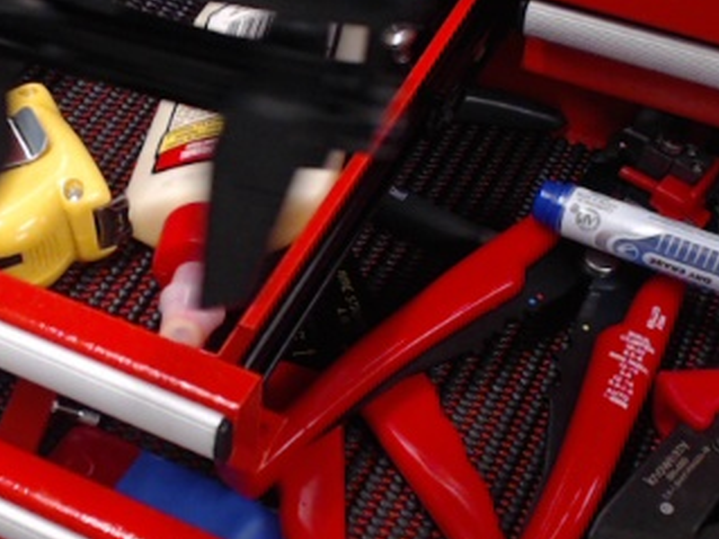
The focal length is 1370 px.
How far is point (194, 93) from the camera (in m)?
0.217
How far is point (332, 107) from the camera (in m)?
0.210
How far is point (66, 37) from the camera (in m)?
0.218
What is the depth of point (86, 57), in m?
0.219
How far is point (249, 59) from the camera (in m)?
0.214
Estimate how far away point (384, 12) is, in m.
0.195
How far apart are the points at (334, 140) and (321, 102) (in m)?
0.007
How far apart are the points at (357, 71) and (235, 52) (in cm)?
2.1
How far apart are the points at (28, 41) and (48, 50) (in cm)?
0.4
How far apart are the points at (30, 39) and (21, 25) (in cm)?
0.3
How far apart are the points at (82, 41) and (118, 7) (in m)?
0.009
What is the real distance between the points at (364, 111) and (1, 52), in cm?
6.1
